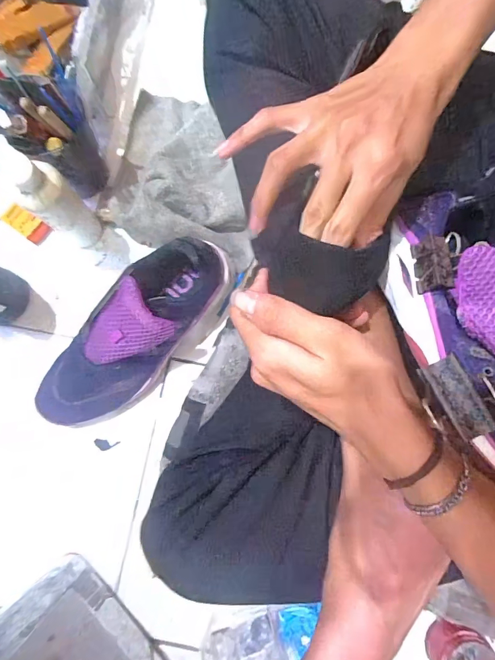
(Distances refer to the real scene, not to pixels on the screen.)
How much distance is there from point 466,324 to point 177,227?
322mm

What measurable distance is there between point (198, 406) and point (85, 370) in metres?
0.13

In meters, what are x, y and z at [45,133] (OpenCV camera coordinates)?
(-0.203, -0.198, 0.390)

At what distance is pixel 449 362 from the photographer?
244 mm

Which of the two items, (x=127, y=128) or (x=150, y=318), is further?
(x=127, y=128)

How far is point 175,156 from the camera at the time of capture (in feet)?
1.59

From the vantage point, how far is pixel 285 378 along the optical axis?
0.24 metres

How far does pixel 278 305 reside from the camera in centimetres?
23.2

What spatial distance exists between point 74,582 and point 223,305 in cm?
32.7

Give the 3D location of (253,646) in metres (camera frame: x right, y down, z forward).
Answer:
(0.006, 0.319, 0.392)

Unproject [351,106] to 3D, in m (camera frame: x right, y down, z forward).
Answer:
(0.064, -0.138, 0.239)

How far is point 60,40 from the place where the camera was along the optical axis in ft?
1.43

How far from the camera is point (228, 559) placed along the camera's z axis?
298 millimetres

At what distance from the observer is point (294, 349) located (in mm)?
230

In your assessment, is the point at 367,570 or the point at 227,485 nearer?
the point at 367,570

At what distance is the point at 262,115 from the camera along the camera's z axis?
0.841 ft

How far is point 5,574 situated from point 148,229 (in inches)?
17.62

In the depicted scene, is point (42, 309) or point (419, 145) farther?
point (42, 309)

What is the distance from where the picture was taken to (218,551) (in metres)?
0.30

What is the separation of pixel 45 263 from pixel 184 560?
377mm

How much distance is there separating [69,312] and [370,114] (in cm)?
39.8

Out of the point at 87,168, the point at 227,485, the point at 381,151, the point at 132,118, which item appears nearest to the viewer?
the point at 381,151

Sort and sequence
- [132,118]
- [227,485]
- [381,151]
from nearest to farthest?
[381,151]
[227,485]
[132,118]
